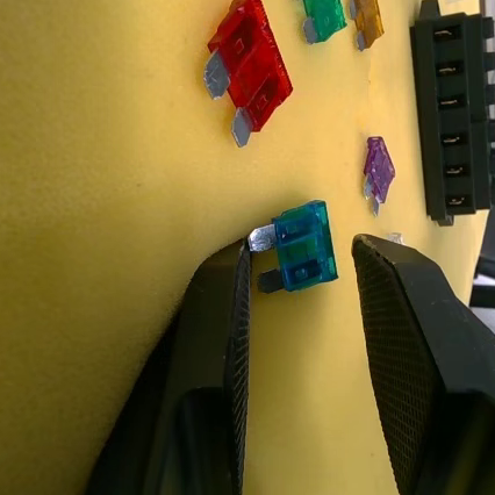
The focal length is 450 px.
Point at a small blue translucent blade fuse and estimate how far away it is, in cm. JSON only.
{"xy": [302, 244], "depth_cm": 9.0}
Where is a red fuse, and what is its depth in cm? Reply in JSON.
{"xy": [250, 58], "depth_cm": 8.3}
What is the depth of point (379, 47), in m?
0.169
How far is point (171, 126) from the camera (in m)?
0.071
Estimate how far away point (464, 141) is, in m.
0.218
